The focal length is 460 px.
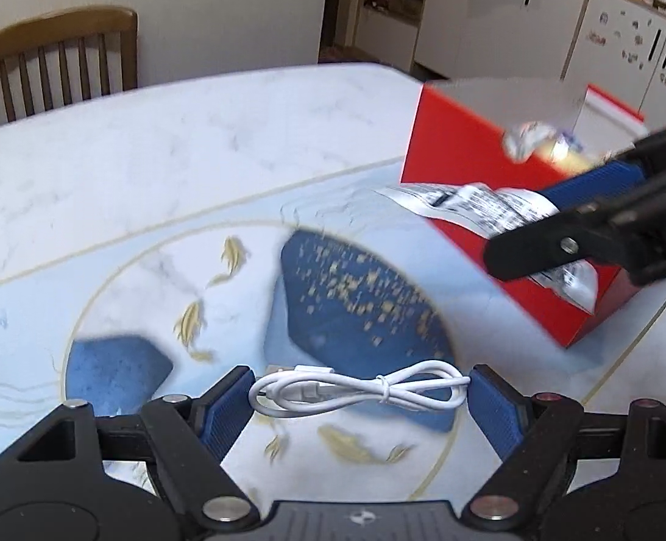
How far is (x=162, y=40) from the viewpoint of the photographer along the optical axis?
105.9 cm

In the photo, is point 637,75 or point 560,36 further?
point 560,36

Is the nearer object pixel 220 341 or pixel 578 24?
pixel 220 341

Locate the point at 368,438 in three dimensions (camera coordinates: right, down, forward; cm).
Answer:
(1.9, 9.2, 23.8)

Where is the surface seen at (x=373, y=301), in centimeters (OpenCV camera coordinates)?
(2.8, 2.2, 31.4)

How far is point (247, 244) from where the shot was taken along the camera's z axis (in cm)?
34.3

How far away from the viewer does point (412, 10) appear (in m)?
2.453

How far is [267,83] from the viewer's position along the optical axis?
0.584 meters

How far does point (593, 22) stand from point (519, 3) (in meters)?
0.424

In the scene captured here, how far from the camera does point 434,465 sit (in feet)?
0.748

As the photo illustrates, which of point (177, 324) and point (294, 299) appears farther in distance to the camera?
point (294, 299)

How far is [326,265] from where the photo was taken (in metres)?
0.335

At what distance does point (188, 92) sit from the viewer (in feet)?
1.789

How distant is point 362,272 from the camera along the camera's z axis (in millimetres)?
334

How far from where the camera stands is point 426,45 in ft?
8.063

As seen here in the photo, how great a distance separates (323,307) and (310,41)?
1.265m

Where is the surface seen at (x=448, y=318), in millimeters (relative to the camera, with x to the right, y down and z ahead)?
(80, 33, 310)

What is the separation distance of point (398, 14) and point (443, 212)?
288.3cm

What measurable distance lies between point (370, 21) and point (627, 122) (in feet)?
9.242

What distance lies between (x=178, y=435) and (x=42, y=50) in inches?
47.15

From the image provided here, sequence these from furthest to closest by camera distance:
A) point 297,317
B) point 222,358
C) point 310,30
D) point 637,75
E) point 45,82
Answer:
point 637,75
point 310,30
point 45,82
point 297,317
point 222,358

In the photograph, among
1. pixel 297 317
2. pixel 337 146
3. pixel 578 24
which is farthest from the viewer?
pixel 578 24

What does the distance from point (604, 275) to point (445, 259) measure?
13.4 centimetres
